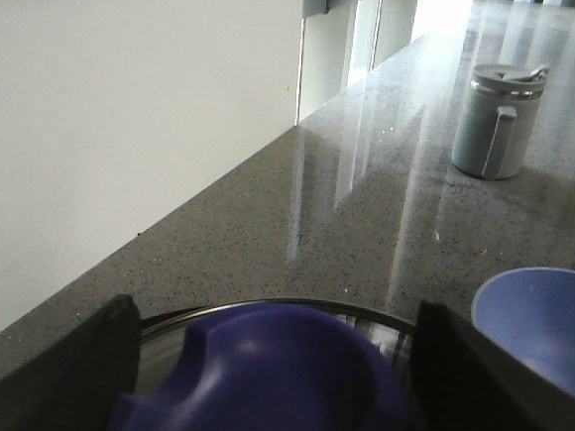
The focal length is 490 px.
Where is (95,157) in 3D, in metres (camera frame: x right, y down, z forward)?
(-0.156, -0.048, 0.394)

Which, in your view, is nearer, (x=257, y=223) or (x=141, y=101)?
(x=141, y=101)

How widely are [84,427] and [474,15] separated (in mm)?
1828

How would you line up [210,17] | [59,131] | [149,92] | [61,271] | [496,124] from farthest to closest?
[496,124]
[210,17]
[149,92]
[61,271]
[59,131]

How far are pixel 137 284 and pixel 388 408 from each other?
34.9 centimetres

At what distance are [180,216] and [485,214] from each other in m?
0.33

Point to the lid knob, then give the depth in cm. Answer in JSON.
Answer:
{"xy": [262, 381], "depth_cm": 11.2}

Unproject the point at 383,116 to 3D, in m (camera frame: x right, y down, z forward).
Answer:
(0.156, -0.162, 0.793)

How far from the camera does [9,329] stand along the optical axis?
14.43 inches

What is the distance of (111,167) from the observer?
0.41m

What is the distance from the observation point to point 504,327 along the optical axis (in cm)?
37.8

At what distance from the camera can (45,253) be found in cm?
37.9

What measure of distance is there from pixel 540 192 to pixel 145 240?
0.47 m

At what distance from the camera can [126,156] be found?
1.401 ft

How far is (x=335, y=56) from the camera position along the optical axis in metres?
1.56

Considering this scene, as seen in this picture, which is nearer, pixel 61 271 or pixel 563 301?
pixel 563 301

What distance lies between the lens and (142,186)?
460mm

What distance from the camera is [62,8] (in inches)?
12.92
